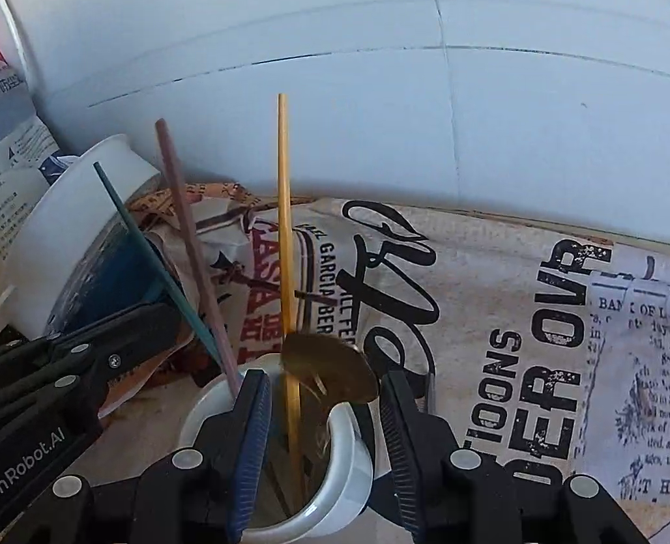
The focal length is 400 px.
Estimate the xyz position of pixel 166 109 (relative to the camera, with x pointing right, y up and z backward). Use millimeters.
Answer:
(-140, 138, -298)

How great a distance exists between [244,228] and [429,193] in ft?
0.483

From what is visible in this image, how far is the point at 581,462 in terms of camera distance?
19.7cm

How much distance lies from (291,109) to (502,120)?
0.141 metres

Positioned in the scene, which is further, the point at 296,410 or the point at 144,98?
the point at 144,98

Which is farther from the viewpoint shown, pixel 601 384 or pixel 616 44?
pixel 601 384

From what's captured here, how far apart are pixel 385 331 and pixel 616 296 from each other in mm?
185

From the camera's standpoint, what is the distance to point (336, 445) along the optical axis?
0.160m

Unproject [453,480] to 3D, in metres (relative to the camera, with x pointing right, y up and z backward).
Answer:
(0.024, -0.041, -0.070)

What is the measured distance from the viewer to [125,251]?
28.9 cm

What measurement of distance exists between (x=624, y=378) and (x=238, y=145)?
34.0 centimetres

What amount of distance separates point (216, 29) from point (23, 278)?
209 mm

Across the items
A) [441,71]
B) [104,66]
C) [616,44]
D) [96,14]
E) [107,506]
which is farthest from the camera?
[104,66]

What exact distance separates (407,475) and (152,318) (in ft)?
0.374

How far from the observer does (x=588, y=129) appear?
19.0 cm

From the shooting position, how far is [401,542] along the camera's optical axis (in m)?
0.200

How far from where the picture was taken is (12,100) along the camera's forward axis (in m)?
0.249

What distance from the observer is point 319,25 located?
203mm

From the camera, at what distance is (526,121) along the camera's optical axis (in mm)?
206

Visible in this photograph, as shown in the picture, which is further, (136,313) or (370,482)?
(370,482)

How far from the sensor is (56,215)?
0.212 metres

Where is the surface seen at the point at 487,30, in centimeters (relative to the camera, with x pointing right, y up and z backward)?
(8.0, 12.6, -17.1)

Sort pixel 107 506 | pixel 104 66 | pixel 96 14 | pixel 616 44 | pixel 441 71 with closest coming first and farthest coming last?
pixel 107 506
pixel 616 44
pixel 441 71
pixel 96 14
pixel 104 66
